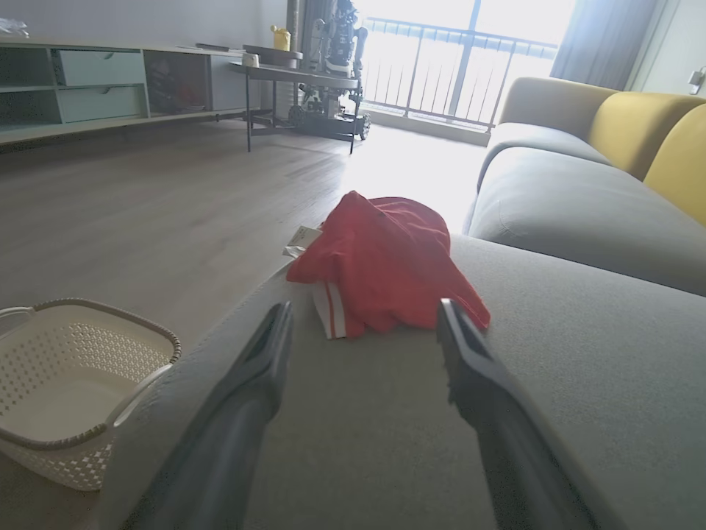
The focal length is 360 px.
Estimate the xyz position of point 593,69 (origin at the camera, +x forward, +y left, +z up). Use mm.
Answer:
(3070, -2100, 1707)

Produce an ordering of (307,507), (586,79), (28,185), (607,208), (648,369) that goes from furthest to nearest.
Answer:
(586,79), (28,185), (607,208), (648,369), (307,507)

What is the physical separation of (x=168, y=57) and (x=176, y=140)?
0.52 metres

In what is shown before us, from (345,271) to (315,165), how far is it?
77.52 inches

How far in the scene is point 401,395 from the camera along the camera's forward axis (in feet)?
0.86

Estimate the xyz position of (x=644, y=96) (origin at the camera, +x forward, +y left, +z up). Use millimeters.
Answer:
(1742, -1463, 851)

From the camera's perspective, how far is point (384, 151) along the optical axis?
280.1 cm

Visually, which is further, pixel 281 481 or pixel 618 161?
pixel 618 161

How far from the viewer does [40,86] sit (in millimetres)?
1464

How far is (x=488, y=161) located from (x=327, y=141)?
1.40m

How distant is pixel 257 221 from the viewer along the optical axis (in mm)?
1408

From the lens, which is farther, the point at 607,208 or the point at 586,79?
the point at 586,79

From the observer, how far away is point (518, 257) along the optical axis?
491 mm

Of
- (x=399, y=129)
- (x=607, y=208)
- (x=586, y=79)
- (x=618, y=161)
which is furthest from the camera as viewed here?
(x=399, y=129)

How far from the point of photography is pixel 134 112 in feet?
6.22

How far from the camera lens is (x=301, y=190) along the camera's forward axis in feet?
5.79

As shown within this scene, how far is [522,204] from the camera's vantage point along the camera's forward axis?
80.4 cm

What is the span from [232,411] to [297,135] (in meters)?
2.97

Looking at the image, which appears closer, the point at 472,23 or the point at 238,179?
the point at 238,179

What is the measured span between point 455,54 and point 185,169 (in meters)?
3.02

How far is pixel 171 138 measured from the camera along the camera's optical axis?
2.29 m

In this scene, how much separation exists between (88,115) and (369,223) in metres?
1.93

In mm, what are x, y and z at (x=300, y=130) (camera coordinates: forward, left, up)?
(2957, 419, 1080)
